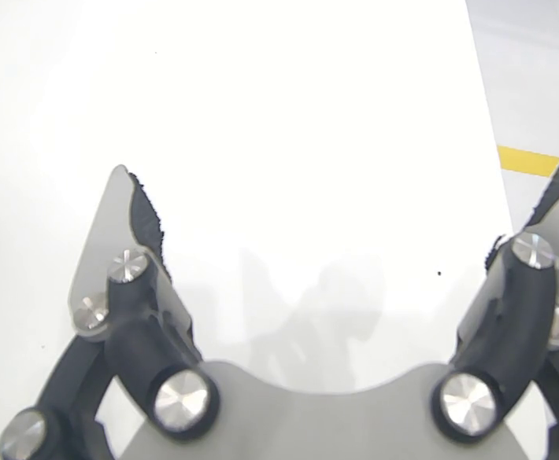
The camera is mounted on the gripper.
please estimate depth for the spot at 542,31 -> 1540 mm
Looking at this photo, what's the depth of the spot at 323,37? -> 295 mm
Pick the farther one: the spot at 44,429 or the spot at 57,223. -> the spot at 57,223
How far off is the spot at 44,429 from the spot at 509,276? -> 94 mm
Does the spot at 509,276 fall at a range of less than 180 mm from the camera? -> yes
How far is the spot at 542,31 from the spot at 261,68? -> 2005 mm
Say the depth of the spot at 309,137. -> 255 mm
